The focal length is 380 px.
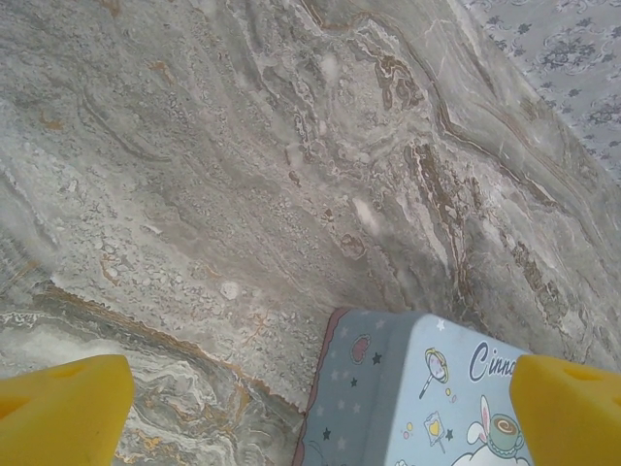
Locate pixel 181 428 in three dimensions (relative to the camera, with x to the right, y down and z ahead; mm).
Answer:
(-66, 102, 196)

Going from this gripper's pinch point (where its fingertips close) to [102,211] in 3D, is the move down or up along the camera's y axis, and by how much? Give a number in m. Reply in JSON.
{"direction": "up", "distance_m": 0.045}

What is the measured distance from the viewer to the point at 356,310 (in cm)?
24.3

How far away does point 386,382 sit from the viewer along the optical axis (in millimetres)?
188

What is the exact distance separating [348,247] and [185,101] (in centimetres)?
13.9

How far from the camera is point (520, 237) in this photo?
15.48 inches

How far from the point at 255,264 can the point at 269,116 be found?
9.4 cm

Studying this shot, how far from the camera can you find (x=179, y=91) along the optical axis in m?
0.21

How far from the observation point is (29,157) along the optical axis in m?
0.17

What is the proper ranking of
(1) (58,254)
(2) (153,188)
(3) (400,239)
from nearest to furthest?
(1) (58,254)
(2) (153,188)
(3) (400,239)

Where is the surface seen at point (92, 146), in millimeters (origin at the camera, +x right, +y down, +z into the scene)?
(-106, -43, 185)

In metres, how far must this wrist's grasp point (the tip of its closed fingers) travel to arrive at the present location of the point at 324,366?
0.15

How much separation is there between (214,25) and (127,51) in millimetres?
56

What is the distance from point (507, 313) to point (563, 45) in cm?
28.8

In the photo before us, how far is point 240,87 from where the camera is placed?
232 mm

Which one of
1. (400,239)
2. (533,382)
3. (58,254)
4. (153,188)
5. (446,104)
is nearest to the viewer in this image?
(533,382)

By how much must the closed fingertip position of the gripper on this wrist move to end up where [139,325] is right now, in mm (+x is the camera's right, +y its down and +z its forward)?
(-87, 12, 97)

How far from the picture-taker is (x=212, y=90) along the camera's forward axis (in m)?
0.22

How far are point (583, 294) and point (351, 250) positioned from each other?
0.37m

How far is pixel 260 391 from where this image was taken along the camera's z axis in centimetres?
22.2

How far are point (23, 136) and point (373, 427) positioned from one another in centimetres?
21.2

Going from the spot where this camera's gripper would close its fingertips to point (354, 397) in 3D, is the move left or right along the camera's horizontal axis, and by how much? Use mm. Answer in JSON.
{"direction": "right", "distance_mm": 23}

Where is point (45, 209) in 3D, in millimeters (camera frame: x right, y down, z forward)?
(-120, -11, 172)

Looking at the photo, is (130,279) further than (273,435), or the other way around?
(273,435)

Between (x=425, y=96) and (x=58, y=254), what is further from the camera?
(x=425, y=96)

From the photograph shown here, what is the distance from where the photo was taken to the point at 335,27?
279 mm

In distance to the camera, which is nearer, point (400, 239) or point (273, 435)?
point (273, 435)
